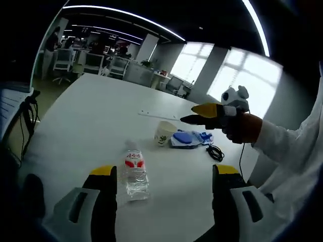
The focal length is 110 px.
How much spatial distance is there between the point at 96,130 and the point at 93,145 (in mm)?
73

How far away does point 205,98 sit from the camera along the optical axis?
9.506 ft

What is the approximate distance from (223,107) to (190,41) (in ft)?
15.874

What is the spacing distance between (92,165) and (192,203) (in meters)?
0.294

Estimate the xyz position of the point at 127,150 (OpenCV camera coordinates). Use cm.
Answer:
(-9.8, 8.2, 25.9)

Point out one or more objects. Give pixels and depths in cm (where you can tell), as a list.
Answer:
- long white counter (96, 116): 36.9 cm
- white power strip (158, 115): 63.2 cm
- clear plastic water bottle (135, 173)
- black cable (215, 151)
- white paper cup (164, 133): 36.5 cm

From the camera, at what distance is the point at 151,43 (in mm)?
4720

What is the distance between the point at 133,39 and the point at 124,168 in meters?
6.645

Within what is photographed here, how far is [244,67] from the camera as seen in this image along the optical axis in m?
1.909

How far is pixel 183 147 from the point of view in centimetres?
45.9

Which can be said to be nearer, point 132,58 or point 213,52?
point 213,52

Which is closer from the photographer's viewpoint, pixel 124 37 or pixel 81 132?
pixel 81 132

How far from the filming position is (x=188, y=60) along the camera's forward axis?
3693 mm

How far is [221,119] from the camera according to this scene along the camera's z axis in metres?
0.206

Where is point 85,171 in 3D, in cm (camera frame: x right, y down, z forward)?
(-19.5, 12.5, 18.2)

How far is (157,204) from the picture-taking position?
0.196m

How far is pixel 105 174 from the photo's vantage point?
0.258ft

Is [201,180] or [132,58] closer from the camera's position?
[201,180]
